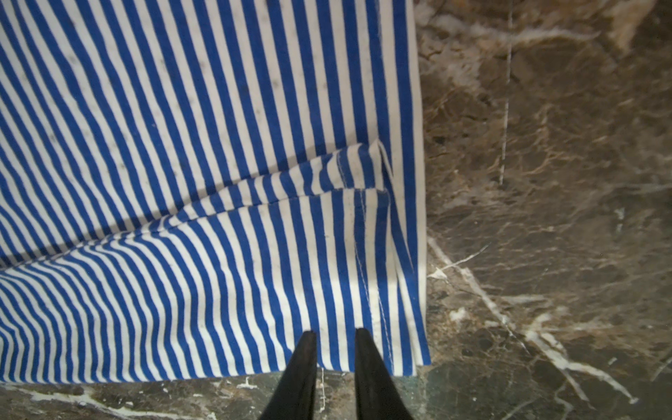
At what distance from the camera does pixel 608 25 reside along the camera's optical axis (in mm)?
80

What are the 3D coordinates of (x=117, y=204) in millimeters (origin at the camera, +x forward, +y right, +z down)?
(120, -111, -2)

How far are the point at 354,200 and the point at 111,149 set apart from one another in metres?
0.116

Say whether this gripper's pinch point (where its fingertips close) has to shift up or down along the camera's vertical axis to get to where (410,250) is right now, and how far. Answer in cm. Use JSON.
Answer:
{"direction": "up", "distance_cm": 3.2}

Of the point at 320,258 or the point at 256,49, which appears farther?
the point at 320,258

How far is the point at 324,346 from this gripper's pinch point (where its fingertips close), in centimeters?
4.0

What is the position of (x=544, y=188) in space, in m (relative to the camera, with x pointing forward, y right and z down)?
(0.100, 0.089, -0.008)

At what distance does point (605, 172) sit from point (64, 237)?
26.4 cm

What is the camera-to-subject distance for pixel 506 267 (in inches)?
4.46

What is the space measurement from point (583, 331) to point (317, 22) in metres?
0.187

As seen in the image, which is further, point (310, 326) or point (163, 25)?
point (310, 326)

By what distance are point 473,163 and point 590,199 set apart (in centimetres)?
5.2

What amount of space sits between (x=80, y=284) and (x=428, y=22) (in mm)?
219

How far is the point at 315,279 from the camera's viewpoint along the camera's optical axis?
0.119m

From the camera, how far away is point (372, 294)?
11.7 centimetres

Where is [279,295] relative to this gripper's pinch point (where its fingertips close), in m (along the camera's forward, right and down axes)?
(0.029, -0.030, -0.008)

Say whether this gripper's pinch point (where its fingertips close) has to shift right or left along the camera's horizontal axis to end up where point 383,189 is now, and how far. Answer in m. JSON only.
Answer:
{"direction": "right", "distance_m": 0.020}

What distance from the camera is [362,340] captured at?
7.9 cm

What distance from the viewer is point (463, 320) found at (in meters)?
0.126

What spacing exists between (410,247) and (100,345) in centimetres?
20.1

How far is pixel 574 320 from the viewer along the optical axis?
0.393ft

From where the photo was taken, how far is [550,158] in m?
0.096

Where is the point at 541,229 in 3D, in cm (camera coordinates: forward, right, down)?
(10.6, 9.3, 0.9)

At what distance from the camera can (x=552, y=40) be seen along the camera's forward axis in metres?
0.083

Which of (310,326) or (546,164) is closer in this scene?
(546,164)
